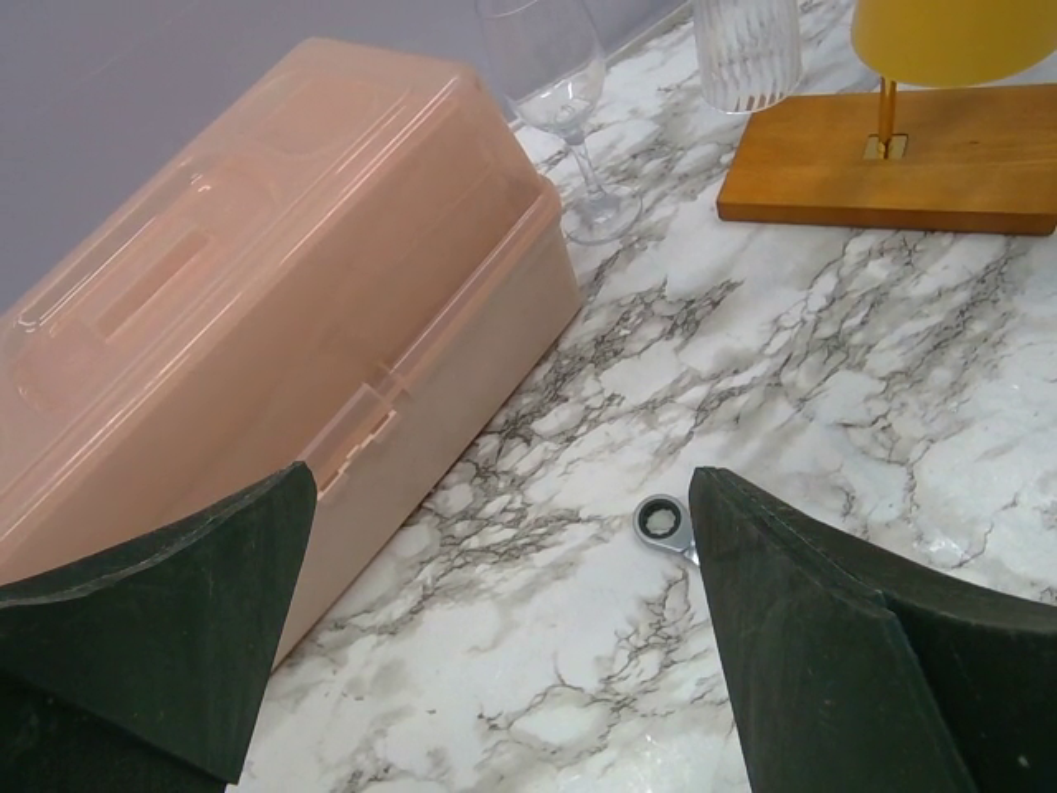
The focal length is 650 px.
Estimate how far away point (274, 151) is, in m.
0.378
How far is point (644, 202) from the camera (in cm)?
54.7
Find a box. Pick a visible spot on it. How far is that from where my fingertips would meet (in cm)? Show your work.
Where the fingertips would meet: at (505, 486), depth: about 14.9 cm
Box: at (332, 288), depth: about 34.2 cm
Forward = object depth - fingertip depth = 34.2 - 14.9 = 19.3 cm
Right of the fingertips: about -10.0 cm
Down from the fingertips: about -8.0 cm
Straight-line distance = sqrt(forward^2 + right^2 + down^2) = sqrt(19.3^2 + (-10.0)^2 + (-8.0)^2) = 23.2 cm
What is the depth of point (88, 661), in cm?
7.3
